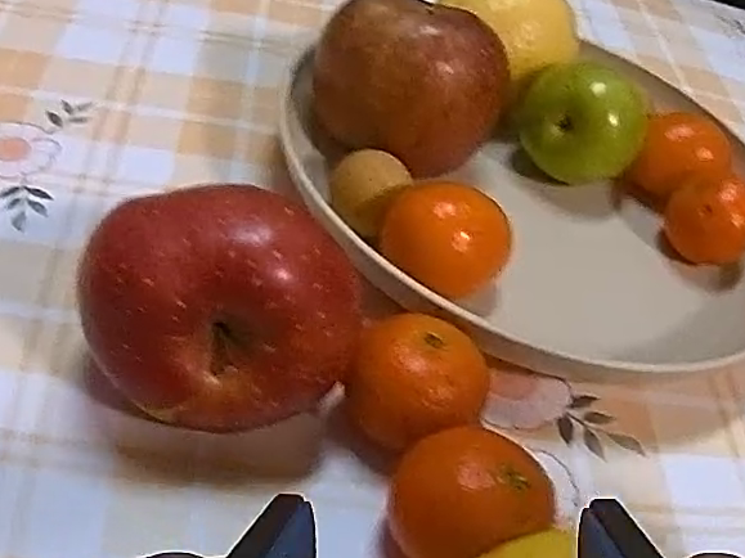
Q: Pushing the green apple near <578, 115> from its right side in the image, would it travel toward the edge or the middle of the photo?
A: the middle
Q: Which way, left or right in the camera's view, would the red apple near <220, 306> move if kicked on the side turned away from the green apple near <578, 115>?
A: right
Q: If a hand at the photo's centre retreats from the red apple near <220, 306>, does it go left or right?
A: right
